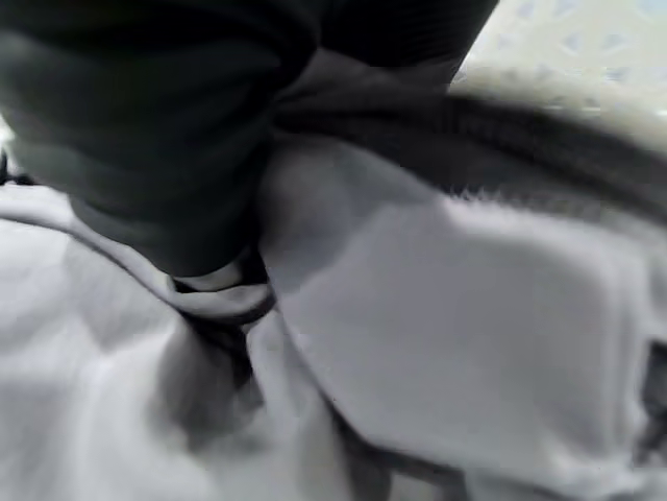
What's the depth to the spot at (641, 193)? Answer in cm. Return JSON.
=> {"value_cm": 7.8}
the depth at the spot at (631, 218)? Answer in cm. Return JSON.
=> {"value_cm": 7.9}
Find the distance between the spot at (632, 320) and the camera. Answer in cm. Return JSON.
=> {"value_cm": 7.3}
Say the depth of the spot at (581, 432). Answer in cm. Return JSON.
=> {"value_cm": 7.3}
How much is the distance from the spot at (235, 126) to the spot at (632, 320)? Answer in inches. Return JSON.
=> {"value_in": 3.7}
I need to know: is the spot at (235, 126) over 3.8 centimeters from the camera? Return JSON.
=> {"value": true}
